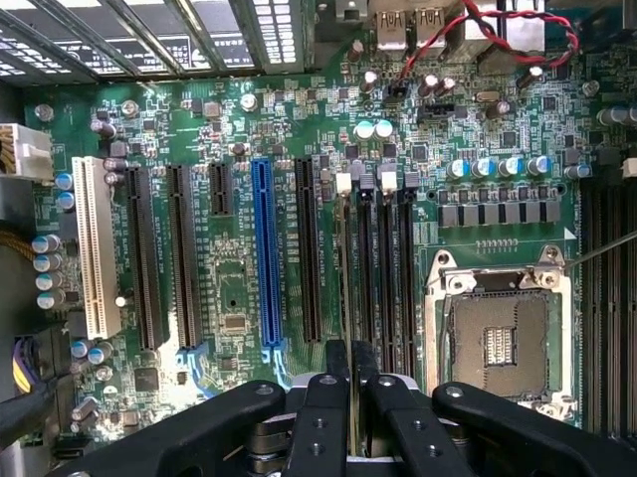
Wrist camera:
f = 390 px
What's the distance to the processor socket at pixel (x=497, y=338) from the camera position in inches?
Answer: 8.0
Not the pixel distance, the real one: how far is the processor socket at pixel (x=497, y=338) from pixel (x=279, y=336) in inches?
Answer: 4.4
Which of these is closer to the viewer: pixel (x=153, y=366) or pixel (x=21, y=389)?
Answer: pixel (x=21, y=389)
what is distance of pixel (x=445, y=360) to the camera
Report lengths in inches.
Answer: 8.0
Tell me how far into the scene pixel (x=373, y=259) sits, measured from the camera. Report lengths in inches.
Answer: 7.8
